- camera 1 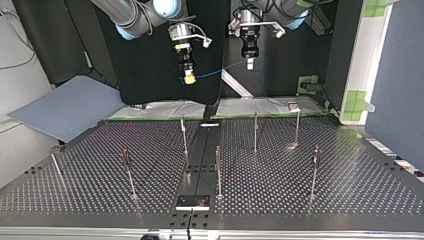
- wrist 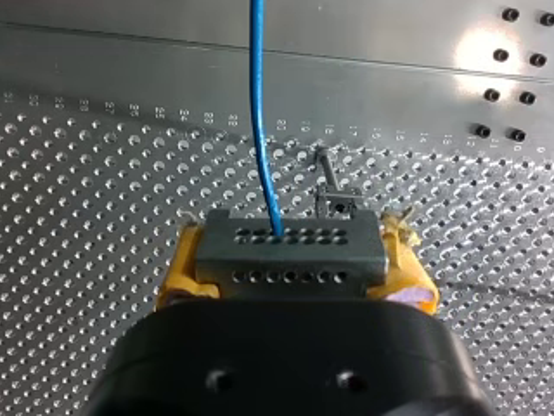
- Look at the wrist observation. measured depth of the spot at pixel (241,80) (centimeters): 42.1
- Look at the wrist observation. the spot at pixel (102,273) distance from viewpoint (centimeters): 47.4
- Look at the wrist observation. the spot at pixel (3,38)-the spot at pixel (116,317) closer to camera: spot at pixel (3,38)
